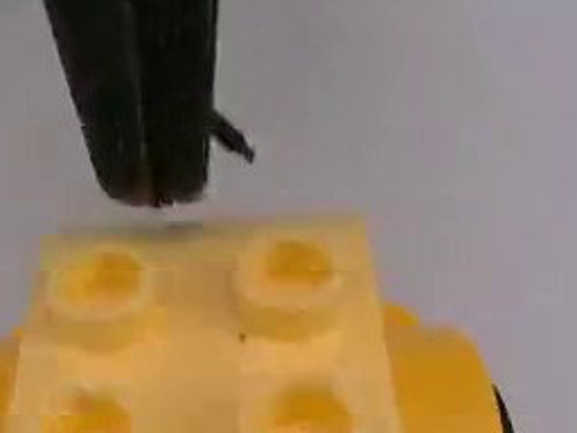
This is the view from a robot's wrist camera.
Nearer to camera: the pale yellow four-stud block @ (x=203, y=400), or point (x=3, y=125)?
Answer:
The pale yellow four-stud block @ (x=203, y=400)
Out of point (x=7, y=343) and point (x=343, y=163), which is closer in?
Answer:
Point (x=7, y=343)
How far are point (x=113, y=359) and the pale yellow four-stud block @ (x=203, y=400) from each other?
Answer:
0.3 inches
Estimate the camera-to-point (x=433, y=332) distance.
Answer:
3.7 inches
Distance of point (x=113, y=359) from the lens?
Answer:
2.8 inches
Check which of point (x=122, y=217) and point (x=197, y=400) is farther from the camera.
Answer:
Point (x=122, y=217)
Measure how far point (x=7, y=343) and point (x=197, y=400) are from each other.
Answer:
1.1 inches
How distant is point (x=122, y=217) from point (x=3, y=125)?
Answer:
1.3 inches
